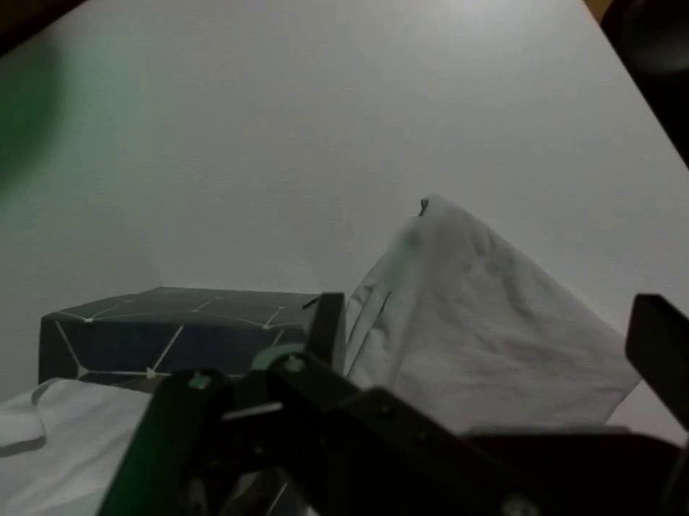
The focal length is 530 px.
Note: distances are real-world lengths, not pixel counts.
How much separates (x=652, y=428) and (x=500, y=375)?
0.407 feet

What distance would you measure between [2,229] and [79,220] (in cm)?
4.8

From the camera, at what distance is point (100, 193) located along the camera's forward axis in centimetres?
35.4

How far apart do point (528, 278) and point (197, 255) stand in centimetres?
21.7

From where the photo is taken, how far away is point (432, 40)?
34.6cm

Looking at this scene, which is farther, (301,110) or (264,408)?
(301,110)

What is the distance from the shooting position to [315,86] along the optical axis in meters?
0.349

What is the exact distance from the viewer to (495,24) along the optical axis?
0.345 meters

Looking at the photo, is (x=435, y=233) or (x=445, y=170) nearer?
(x=435, y=233)

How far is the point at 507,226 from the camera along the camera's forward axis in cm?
35.1

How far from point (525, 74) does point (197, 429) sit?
1.081 feet

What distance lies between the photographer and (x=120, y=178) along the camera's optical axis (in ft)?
1.161

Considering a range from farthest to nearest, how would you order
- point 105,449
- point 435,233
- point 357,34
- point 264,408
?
point 357,34, point 435,233, point 105,449, point 264,408

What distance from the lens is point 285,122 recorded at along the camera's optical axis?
35.1 centimetres

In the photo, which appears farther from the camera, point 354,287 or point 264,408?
point 354,287

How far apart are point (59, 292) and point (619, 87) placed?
0.396m

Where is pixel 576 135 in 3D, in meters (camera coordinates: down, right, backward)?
(-0.084, 0.158, -0.348)

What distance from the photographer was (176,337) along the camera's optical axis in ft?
0.757

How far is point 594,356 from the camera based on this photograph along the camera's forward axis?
0.333m

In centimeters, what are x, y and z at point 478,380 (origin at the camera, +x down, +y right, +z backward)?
(8.0, 8.7, -33.7)

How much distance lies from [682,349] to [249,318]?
0.178 metres

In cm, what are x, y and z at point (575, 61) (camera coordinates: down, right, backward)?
(-13.3, 15.7, -34.6)

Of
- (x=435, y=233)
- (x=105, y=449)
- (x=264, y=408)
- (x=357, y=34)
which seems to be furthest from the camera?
(x=357, y=34)
